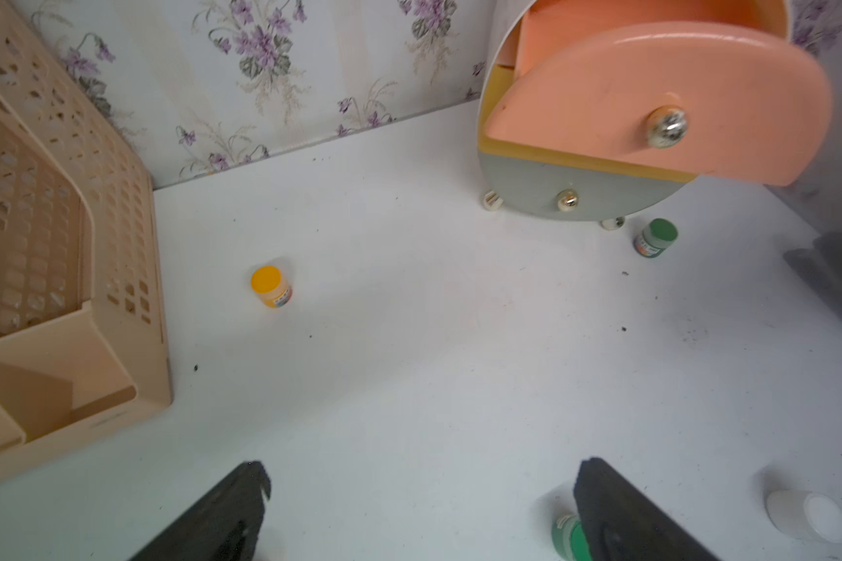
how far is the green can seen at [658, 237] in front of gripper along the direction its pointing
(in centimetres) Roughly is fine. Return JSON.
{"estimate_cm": 31}
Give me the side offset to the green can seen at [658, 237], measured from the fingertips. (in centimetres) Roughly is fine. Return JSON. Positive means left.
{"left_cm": -28}
